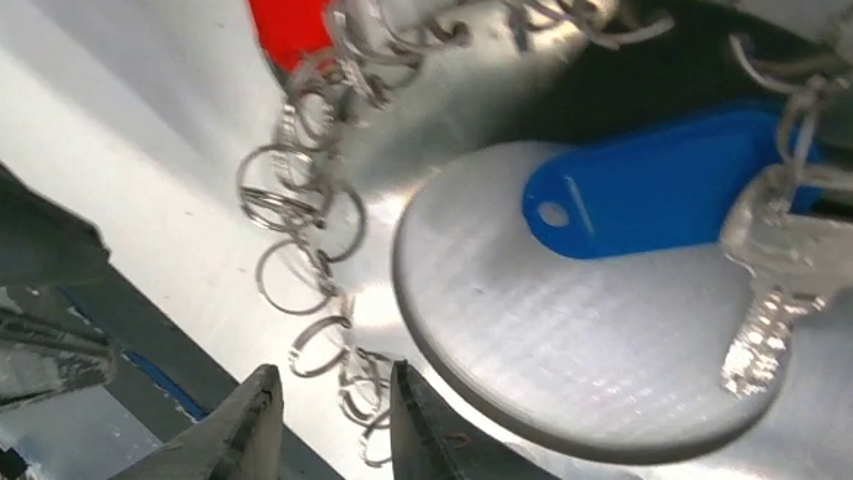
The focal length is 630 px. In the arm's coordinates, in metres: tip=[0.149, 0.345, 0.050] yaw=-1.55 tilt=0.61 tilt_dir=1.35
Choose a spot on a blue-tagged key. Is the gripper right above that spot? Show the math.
Blue-tagged key: pixel (802, 236)
Spot straight below the gripper: (401, 301)
Gap right in the image ≈ 0.073 m
Gap up in the image ≈ 0.050 m
Image right, in the arm's axes = (cos(yaw), sin(yaw)) = (cos(-1.55), sin(-1.55)) = (0.021, -1.000)
Image up, in the arm's axes = (-sin(yaw), cos(yaw)) = (1.000, 0.021)
Move = gap right × image right + gap up × image up = 0.073 × (0.021, -1.000) + 0.050 × (1.000, 0.021) = (0.052, -0.072) m
Target = tip + move = (0.149, 0.345) + (0.052, -0.072) = (0.201, 0.273) m
Distance to move = √(0.052² + (-0.072)²) = 0.089 m
Lined up (within 0.02 m)? 0.089 ≥ 0.02, so no
